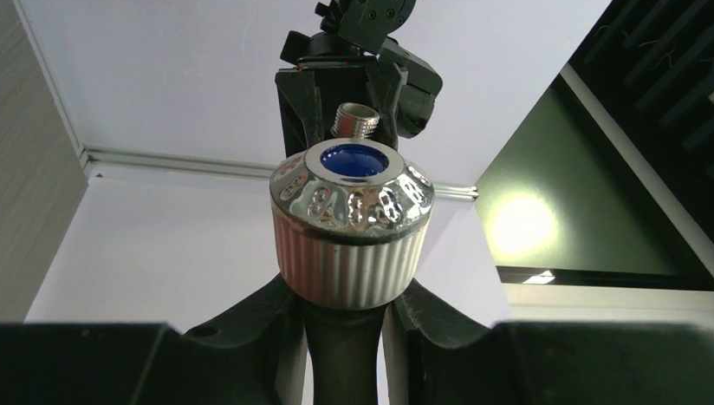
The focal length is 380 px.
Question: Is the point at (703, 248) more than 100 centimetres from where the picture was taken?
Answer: Yes

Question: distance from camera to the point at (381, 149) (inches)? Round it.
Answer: 4 inches from the camera.

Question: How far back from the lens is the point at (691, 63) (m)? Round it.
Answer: It's 1.57 metres away.

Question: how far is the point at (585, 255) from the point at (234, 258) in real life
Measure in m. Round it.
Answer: Estimated: 1.27 metres.

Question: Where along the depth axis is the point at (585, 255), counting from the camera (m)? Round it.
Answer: 1.39 metres or so.

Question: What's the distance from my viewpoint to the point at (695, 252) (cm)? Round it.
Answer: It's roughly 139 centimetres from the lens.

